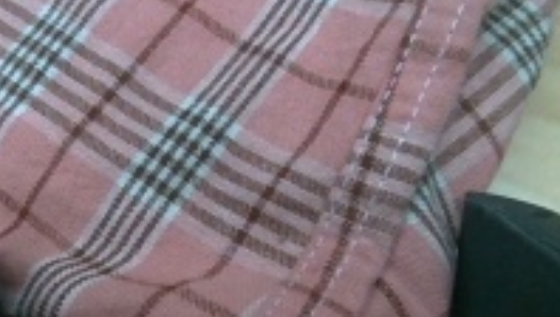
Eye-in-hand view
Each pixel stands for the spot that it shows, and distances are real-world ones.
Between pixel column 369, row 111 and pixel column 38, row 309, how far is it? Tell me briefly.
It's about 0.061 metres.
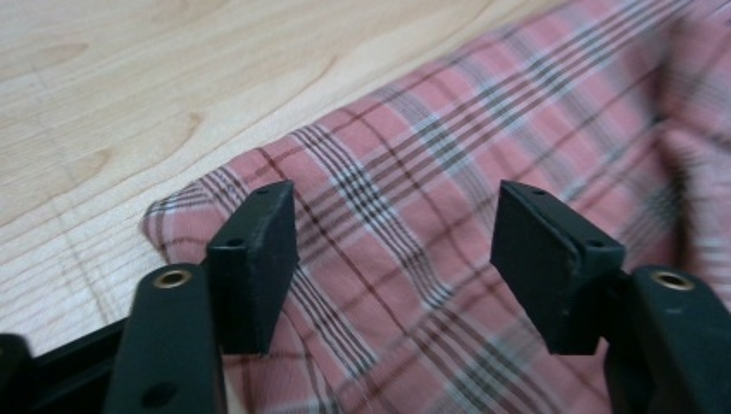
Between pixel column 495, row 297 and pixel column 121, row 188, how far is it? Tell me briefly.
It's about 0.123 metres.
